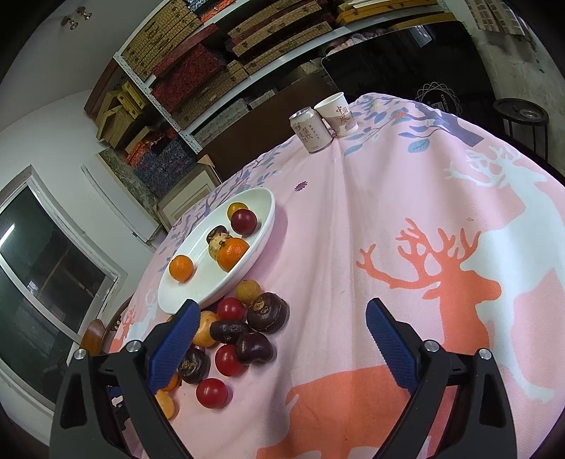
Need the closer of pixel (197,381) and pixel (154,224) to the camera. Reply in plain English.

Pixel (197,381).

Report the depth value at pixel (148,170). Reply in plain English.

Somewhere near 141.0 centimetres.

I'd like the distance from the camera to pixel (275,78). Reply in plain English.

The camera is 102.2 centimetres from pixel (275,78).

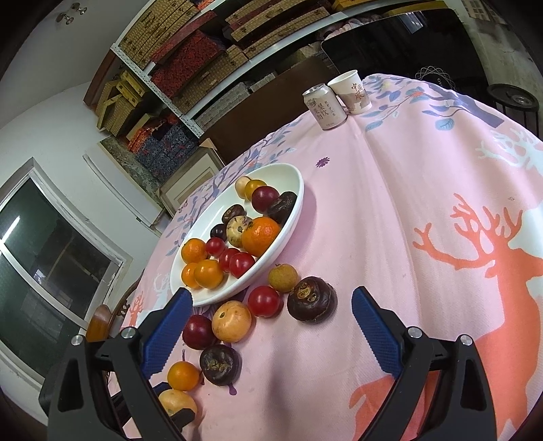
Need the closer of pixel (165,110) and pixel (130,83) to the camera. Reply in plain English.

Pixel (130,83).

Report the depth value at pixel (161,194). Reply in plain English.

Somewhere near 146.2 centimetres.

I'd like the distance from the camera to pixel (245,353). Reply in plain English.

The camera is 17.7 centimetres from pixel (245,353).

